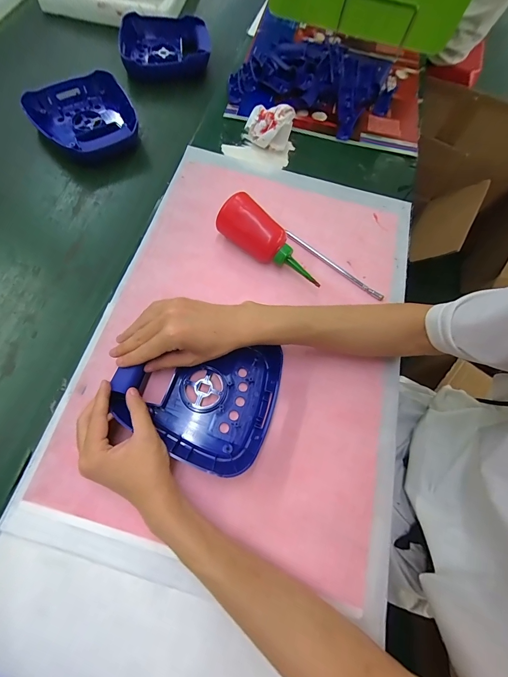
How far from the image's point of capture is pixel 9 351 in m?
0.368

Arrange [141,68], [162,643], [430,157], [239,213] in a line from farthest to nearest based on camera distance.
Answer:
[430,157] → [141,68] → [239,213] → [162,643]

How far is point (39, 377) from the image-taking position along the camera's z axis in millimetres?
361

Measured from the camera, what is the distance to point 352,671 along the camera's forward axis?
25.4 centimetres

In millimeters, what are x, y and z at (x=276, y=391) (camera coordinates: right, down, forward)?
(25, 63, 368)

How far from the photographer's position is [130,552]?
30.9cm

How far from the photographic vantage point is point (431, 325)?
358 millimetres

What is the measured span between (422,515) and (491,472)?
10.9 centimetres

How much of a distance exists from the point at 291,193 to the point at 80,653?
62.2cm

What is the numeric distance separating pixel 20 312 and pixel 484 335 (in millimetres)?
544

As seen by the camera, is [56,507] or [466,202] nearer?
[56,507]

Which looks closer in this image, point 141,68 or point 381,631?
point 381,631

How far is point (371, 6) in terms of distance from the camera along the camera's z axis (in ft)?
2.108

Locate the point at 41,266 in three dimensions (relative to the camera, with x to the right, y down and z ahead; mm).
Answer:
(-313, -106, 421)

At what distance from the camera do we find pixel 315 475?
36.4 centimetres

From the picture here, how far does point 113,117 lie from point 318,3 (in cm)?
55.1

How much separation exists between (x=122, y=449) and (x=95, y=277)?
0.856ft

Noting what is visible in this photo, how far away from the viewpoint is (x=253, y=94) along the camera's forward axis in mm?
578

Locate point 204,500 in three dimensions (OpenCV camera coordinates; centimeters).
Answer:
(-5.6, 17.6, 33.2)

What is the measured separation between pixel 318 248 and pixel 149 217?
0.272m

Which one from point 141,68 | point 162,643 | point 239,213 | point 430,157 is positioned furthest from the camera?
point 430,157

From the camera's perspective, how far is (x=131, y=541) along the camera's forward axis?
31.3 centimetres

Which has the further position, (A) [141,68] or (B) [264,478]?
(A) [141,68]
